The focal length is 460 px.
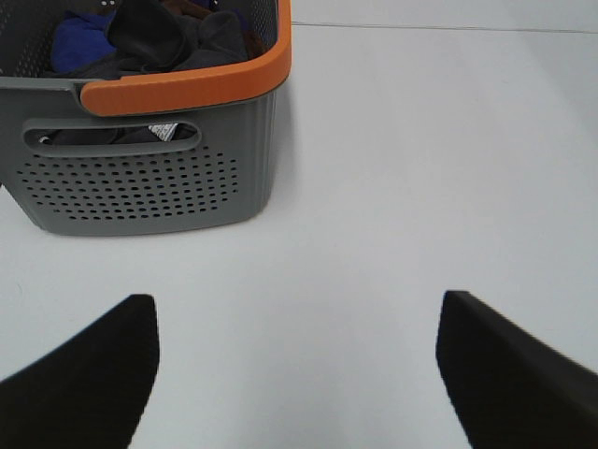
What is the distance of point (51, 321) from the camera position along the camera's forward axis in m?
0.395

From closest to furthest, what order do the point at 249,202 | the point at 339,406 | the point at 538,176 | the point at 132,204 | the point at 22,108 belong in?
the point at 22,108
the point at 339,406
the point at 132,204
the point at 249,202
the point at 538,176

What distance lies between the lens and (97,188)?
0.378 metres

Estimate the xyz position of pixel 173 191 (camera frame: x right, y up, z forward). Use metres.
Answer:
(-0.105, 0.011, 0.393)

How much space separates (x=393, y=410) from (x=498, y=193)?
0.885 feet

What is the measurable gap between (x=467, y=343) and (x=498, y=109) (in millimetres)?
565

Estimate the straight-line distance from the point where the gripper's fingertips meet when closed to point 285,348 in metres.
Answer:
0.286

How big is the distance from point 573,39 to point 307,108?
452 millimetres

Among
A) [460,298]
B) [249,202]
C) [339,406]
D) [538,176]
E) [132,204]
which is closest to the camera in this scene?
[460,298]

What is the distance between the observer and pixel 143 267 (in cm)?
43.1

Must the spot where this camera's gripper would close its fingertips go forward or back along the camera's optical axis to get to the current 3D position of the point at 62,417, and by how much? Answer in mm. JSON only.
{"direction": "back", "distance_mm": 47}

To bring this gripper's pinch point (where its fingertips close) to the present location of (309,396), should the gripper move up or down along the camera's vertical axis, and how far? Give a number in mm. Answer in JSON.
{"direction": "down", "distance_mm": 121}

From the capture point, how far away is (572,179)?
532 mm

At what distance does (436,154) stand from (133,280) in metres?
0.359

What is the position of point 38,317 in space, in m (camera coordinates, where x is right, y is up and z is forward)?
(-0.220, -0.096, 0.397)

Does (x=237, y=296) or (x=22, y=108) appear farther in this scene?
(x=237, y=296)

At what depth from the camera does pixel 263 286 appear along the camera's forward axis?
1.397 feet

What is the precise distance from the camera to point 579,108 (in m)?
0.610

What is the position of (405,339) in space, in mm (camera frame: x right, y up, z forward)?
(95, -117, 403)

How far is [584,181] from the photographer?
53.0 cm

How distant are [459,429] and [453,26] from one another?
58.3 cm

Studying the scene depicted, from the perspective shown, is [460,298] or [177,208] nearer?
[460,298]

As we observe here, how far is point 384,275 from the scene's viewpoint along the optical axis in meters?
0.441

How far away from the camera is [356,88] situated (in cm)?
61.0

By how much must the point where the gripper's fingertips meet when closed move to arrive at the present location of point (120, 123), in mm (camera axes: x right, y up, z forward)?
(-119, 87, 192)

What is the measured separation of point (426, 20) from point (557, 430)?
2.448ft

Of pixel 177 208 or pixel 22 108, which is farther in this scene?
pixel 177 208
